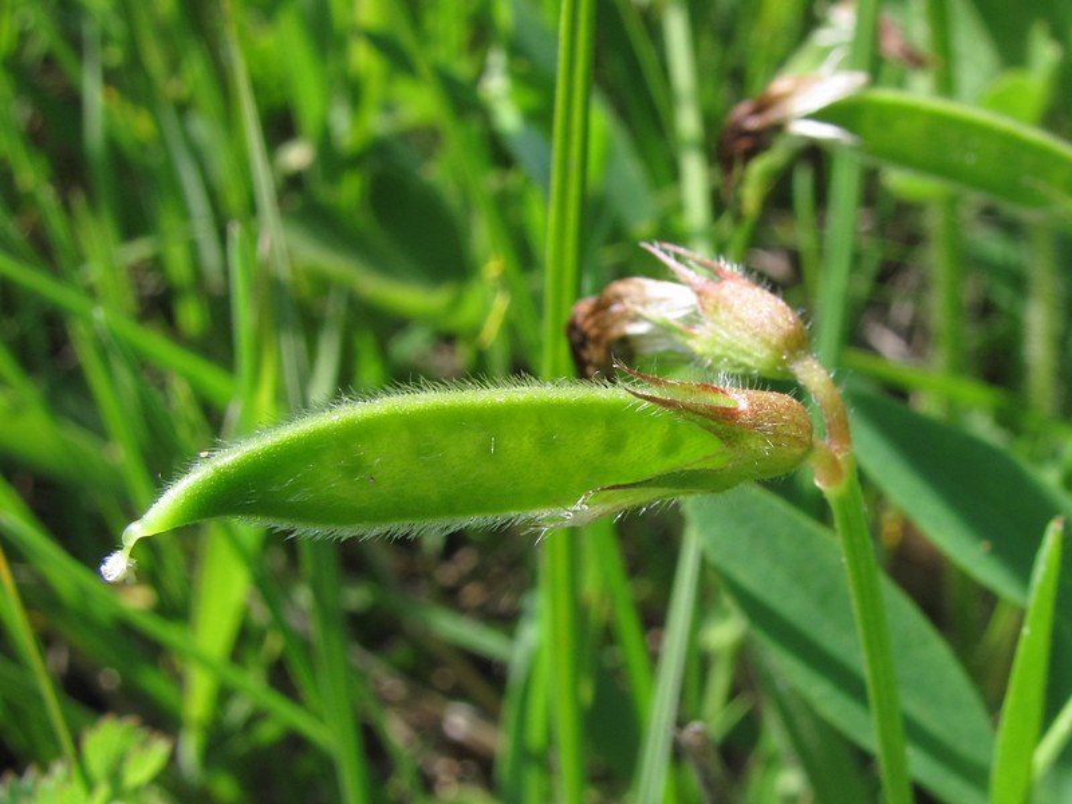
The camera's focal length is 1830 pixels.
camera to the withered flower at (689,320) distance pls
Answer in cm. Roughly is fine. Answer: 10 cm, roughly.
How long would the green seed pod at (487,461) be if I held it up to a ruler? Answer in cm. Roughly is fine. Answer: It's about 3 cm long.
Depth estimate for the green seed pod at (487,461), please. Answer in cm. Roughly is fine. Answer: Depth: 8 cm.
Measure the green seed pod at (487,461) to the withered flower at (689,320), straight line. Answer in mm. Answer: Roughly 20 mm in a straight line.
